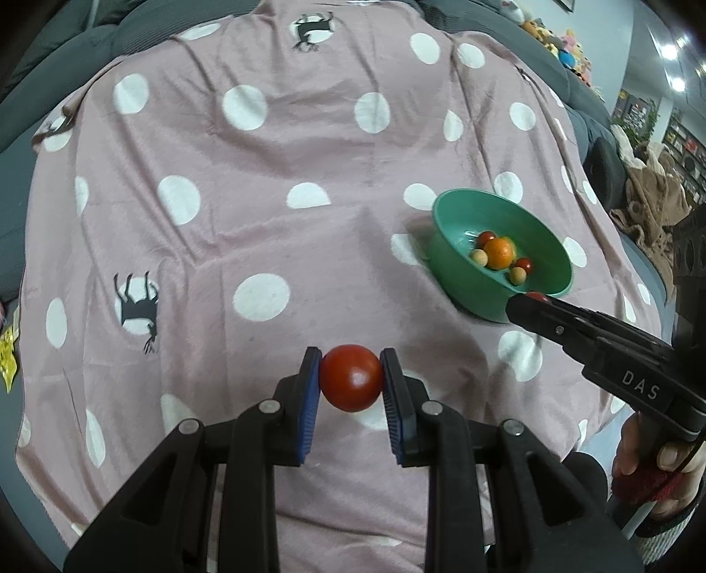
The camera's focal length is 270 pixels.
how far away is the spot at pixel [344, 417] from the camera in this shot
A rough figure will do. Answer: 20 cm
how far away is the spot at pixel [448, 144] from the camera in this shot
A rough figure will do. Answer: 47 cm
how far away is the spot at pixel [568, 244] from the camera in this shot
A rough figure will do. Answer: 42 cm
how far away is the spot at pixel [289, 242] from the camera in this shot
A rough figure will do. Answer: 36 cm
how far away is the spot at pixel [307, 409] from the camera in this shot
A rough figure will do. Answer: 8 cm
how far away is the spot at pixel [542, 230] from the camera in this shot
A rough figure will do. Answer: 32 cm
